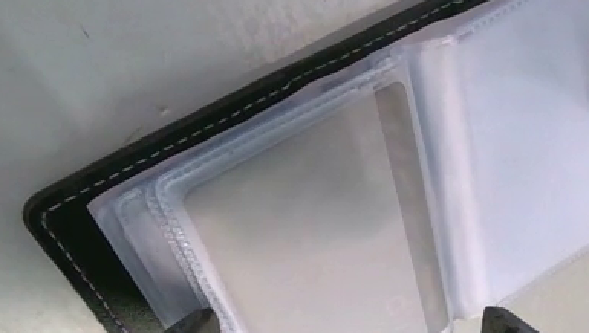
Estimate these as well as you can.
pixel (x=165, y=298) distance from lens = 147 millimetres.
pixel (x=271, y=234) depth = 151 millimetres.
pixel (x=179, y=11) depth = 126 millimetres.
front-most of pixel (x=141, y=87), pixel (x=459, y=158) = Pixel (x=141, y=87).
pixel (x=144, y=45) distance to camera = 126 millimetres.
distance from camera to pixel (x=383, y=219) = 165 millimetres.
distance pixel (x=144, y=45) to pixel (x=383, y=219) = 72 millimetres.
